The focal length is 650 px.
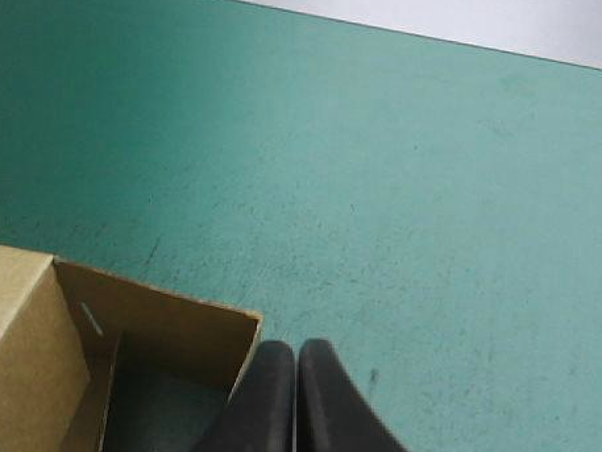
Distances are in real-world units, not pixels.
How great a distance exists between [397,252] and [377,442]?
17.87 inches

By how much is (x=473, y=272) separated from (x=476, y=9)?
1452mm

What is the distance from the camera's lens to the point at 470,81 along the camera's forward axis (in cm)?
63.0

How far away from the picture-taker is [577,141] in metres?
0.603

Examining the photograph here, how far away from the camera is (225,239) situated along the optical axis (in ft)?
1.734

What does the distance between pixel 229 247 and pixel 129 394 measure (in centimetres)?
13.6

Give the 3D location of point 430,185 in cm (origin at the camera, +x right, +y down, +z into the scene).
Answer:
(11.2, -3.6, 56.8)

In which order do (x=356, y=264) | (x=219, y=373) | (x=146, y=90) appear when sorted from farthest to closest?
(x=146, y=90) → (x=356, y=264) → (x=219, y=373)

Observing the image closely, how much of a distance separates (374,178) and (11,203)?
0.304 metres

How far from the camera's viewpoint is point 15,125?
22.33 inches

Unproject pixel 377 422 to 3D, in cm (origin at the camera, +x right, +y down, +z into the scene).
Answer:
(1.0, 2.7, 9.0)

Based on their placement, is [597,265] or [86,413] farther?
[597,265]

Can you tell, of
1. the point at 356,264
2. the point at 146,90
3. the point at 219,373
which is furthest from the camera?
the point at 146,90

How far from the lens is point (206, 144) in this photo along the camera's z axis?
1.877 ft

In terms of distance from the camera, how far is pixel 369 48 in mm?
642

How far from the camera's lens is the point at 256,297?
1.659 ft

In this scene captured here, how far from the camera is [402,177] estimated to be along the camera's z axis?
1.869 ft

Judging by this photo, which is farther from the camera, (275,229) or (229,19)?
(229,19)

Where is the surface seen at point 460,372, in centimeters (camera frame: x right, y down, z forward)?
(11.8, 10.8, 48.9)

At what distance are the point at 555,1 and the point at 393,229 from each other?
1575mm

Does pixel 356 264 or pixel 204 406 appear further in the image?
pixel 356 264

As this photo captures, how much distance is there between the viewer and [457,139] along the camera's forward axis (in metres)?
0.595

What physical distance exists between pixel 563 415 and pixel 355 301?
0.168 meters
